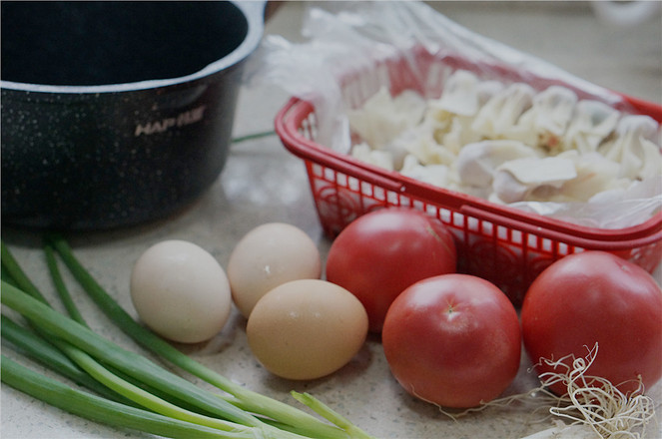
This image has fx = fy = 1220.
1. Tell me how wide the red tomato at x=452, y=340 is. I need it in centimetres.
6.4 cm
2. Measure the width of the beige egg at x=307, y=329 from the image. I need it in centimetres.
4.7 cm
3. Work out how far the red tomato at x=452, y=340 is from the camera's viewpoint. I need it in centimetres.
55.6 cm
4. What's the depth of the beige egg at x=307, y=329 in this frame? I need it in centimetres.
57.6 cm
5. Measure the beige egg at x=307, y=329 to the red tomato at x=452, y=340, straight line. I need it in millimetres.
70 mm
